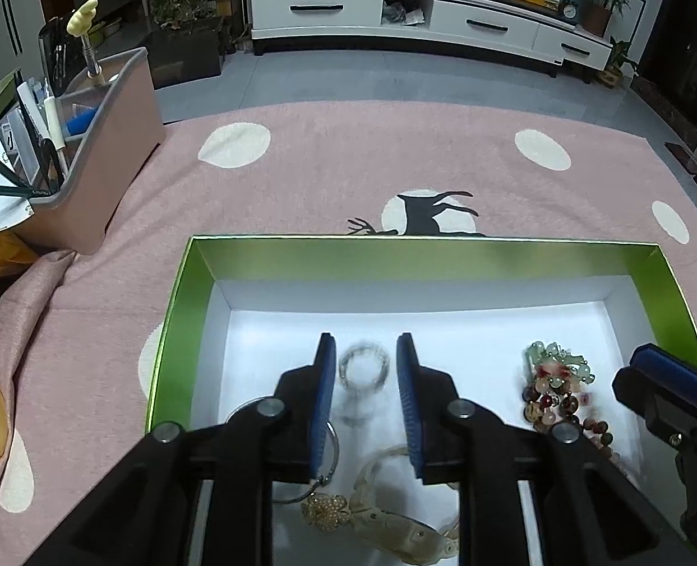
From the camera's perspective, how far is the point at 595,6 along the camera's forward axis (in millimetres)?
1140

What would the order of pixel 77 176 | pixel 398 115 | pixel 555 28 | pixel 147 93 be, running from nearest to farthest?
pixel 77 176
pixel 147 93
pixel 398 115
pixel 555 28

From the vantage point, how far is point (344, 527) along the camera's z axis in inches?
5.61

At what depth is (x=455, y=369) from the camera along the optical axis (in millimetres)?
190

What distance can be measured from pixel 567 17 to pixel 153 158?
2.201m

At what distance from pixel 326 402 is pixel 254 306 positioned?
0.117 meters

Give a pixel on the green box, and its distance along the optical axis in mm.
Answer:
(185,292), 139 mm

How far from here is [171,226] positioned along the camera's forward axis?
0.786ft

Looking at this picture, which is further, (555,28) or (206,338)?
(555,28)

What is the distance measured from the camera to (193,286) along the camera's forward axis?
0.480 feet

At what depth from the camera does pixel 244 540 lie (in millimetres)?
45

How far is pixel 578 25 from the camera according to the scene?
4.174 ft

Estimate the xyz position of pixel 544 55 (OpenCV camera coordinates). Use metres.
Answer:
(1.071, -1.229, 1.349)

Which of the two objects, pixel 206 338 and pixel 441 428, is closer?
pixel 441 428

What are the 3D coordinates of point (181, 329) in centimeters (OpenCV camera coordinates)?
(-7.1, 2.1, 13.4)

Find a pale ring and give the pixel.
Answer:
[364, 369]

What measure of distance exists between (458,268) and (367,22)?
1.590 m

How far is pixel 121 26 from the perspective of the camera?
1.958 metres

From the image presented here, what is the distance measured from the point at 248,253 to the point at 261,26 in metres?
1.591
